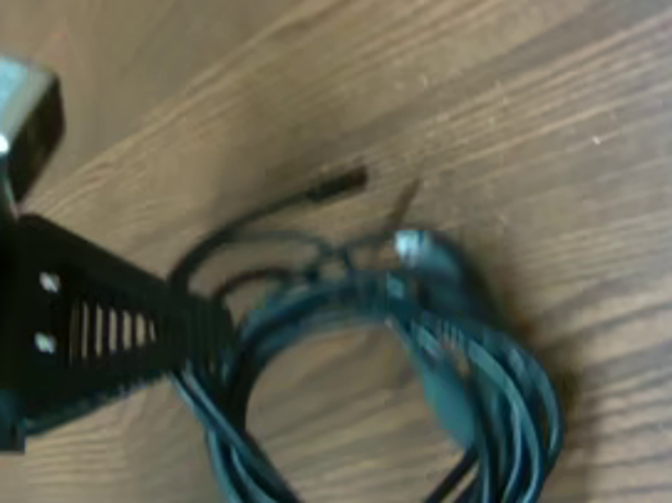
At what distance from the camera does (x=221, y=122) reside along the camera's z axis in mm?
440

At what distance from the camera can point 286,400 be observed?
0.396 m

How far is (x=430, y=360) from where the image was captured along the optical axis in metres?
0.287

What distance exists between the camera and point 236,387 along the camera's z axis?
0.275m

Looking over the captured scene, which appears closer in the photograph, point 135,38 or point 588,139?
point 588,139

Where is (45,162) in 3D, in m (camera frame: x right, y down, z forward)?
(-0.109, -0.034, 0.291)

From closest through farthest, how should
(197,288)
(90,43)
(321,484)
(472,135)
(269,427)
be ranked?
(472,135)
(321,484)
(269,427)
(197,288)
(90,43)

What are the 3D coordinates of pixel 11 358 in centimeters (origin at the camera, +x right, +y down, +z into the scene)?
(-9.9, 3.3, 23.1)

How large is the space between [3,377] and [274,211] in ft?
0.655

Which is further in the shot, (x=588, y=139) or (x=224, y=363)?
(x=588, y=139)

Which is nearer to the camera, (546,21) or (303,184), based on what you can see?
(546,21)

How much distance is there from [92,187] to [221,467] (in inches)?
12.58

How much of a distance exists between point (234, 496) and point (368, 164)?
0.516ft

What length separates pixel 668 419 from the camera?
27.1 centimetres

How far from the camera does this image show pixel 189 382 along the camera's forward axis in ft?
0.876

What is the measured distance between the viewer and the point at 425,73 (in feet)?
1.123

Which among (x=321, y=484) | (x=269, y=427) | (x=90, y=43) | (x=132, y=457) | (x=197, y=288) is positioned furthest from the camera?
(x=90, y=43)

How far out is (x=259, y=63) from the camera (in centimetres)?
41.8

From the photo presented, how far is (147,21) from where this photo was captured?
1.639 feet

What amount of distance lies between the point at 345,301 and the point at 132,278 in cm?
7.4

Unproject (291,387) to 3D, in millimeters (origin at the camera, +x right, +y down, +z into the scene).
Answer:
(-23, 67, 395)

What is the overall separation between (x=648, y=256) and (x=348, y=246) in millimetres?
131

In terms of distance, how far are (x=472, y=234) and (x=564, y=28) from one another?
3.11 inches
